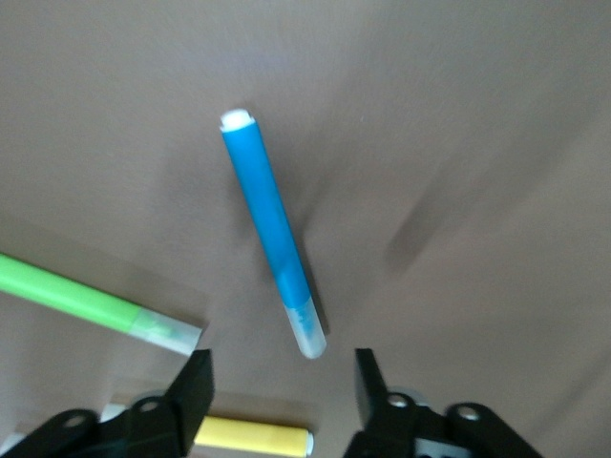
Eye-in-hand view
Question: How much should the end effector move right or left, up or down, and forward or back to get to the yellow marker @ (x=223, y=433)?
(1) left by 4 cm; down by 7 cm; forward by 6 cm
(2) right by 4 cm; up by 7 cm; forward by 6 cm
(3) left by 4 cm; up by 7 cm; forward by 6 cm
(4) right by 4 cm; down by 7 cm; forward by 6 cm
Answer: (1) left by 4 cm; down by 7 cm; forward by 6 cm

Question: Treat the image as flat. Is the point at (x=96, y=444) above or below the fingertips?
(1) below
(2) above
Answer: (1) below

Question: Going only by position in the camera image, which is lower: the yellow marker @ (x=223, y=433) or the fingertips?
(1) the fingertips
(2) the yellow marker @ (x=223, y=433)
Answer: (2) the yellow marker @ (x=223, y=433)

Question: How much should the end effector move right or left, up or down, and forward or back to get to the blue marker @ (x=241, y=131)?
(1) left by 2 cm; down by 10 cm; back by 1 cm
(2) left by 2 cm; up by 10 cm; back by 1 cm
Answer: (2) left by 2 cm; up by 10 cm; back by 1 cm

